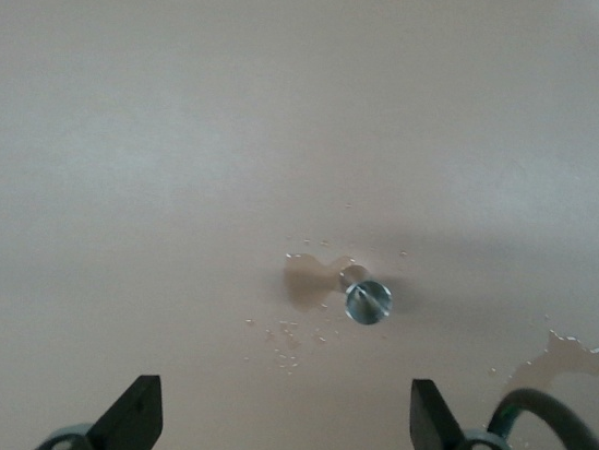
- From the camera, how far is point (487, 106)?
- 53.5 cm
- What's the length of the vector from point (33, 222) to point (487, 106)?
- 59.3 cm
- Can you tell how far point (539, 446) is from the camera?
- 57.0 cm
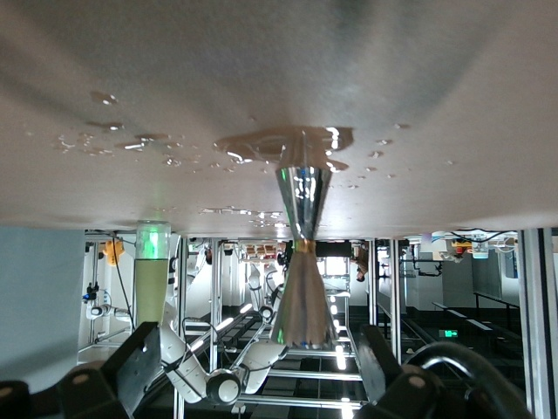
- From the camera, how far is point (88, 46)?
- 9.4 cm
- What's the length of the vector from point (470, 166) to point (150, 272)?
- 67.1 cm
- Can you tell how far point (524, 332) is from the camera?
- 61.5 cm
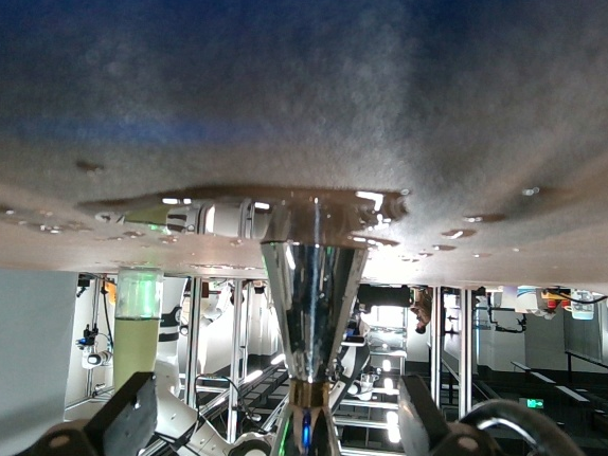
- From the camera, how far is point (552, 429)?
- 9.8 cm
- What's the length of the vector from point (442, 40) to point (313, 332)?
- 12.5 cm
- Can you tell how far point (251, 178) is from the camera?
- 6.3 cm
